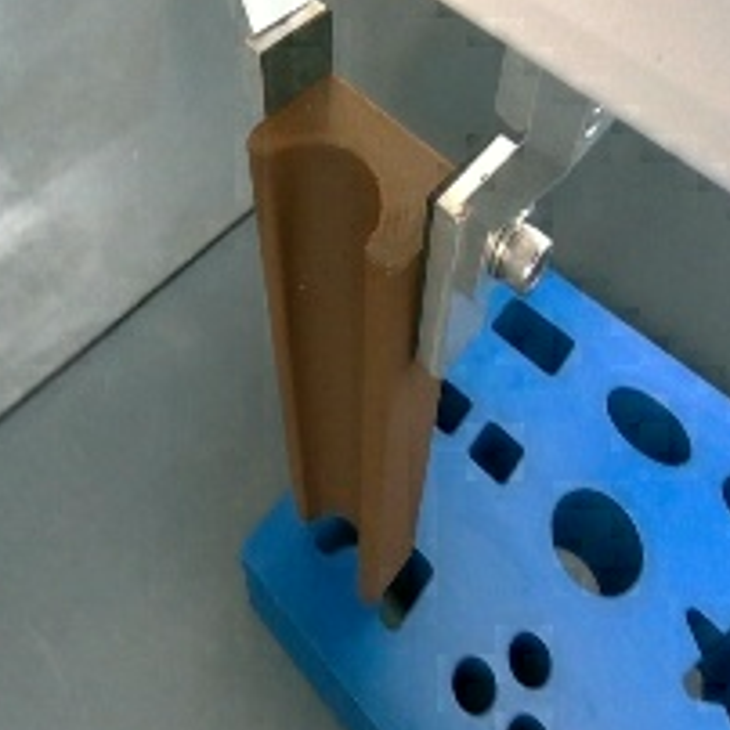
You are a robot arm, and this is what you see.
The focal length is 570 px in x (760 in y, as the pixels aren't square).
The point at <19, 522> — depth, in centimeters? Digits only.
31.2
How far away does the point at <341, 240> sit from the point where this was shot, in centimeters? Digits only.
14.7
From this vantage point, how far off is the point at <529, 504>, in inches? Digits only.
11.0
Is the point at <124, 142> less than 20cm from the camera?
nope
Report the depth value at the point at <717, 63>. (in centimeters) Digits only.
6.2
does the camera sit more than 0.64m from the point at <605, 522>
nope
